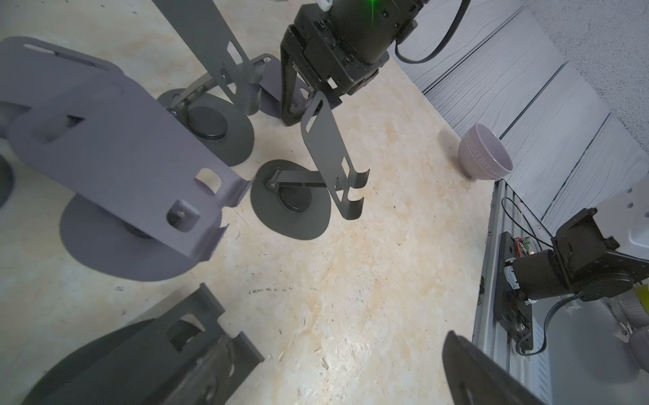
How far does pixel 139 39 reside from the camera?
0.21 metres

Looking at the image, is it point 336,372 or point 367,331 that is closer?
point 336,372

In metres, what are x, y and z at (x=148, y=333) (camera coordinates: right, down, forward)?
(-0.097, 0.059, 0.119)

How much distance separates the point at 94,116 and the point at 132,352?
0.10 m

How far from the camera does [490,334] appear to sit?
292 millimetres

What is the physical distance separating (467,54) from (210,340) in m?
0.67

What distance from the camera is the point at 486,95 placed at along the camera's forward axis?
0.53m

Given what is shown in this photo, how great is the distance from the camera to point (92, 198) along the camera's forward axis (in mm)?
94

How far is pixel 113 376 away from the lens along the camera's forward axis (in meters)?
0.11

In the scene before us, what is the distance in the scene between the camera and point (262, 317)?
0.17 metres

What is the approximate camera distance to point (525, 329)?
0.31 m

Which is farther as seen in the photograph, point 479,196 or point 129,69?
point 479,196

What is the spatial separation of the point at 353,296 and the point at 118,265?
0.17 m

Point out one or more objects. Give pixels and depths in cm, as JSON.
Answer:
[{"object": "black stand", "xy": [140, 350], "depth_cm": 11.5}]

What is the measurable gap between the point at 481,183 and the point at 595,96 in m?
0.25

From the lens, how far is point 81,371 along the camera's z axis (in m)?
0.11

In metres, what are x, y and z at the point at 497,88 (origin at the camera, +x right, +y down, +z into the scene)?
(0.371, -0.267, 0.512)

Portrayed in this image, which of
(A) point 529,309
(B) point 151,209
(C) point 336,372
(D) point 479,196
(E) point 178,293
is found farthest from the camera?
(D) point 479,196
